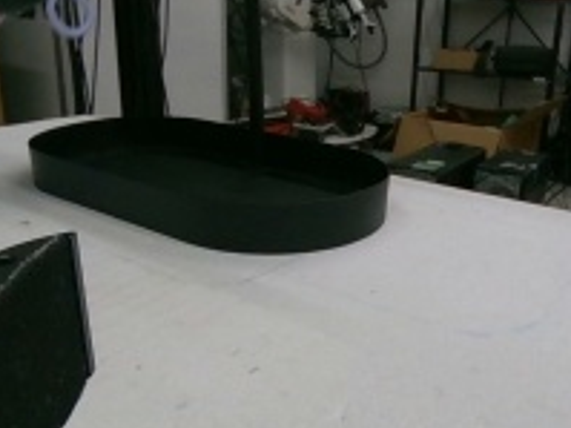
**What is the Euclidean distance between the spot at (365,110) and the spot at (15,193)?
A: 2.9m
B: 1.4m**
A

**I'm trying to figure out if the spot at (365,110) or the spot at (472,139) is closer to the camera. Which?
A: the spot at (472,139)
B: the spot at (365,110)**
A

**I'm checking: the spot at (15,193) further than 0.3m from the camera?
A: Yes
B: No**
A

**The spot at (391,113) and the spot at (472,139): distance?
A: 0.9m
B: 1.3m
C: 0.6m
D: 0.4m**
A

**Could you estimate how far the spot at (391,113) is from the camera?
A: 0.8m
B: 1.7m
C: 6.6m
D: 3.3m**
D

